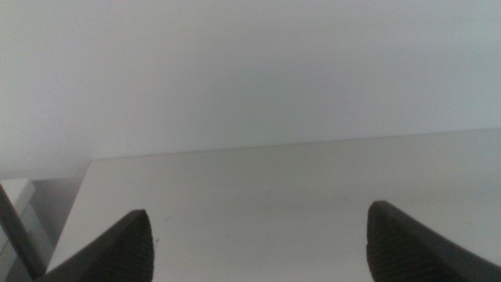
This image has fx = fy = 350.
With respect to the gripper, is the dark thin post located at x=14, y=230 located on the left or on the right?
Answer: Left.
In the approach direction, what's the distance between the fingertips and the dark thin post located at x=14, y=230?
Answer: 9.5in.
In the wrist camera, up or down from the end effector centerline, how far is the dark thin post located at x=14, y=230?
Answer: Down: 6.8in.
